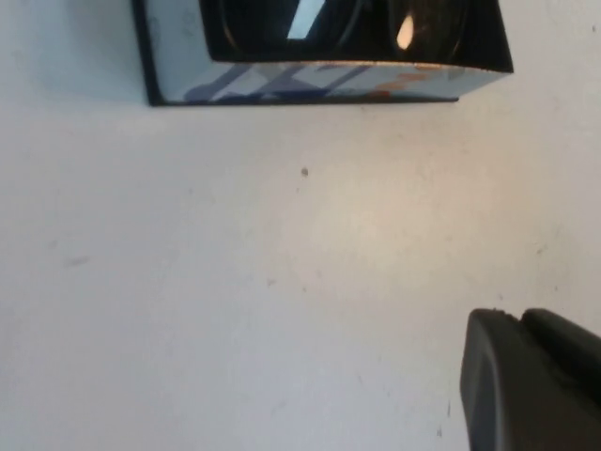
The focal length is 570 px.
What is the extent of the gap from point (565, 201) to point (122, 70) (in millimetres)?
291

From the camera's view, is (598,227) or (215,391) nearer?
(215,391)

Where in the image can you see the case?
[324,81]

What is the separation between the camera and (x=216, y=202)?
0.229 metres

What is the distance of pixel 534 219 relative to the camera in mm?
350

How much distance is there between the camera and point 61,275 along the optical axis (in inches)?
7.57

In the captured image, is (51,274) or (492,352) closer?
(492,352)

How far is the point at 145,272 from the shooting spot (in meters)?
0.208

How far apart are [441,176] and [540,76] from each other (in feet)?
0.425

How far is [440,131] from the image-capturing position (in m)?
0.314

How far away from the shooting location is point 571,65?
1.325 ft

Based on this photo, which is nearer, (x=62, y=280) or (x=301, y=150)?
(x=62, y=280)

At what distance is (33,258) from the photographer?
0.188 metres

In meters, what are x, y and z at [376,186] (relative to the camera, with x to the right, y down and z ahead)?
(0.039, -0.023, 0.280)

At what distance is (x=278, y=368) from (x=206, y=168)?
87 millimetres

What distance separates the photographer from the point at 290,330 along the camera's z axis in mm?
239

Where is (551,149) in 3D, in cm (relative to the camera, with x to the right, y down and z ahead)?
(16.7, -5.5, 37.4)

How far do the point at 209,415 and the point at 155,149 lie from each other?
10.3cm
